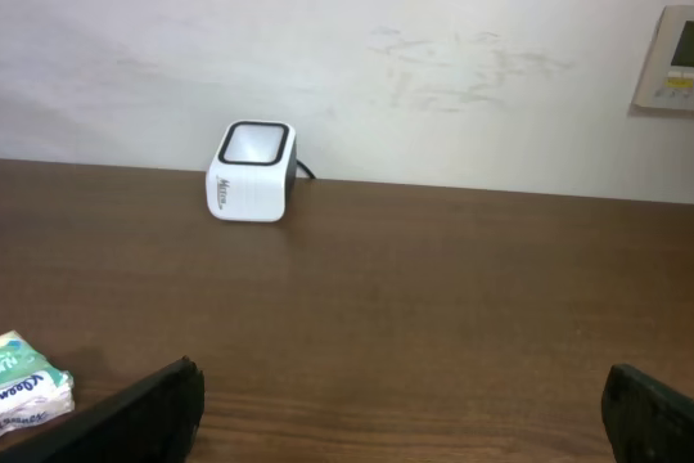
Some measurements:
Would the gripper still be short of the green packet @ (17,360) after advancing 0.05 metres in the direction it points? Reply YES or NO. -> YES
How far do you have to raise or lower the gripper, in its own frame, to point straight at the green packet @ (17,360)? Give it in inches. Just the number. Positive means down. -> 4.3
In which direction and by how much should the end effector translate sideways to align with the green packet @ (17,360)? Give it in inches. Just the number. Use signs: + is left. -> 9.5
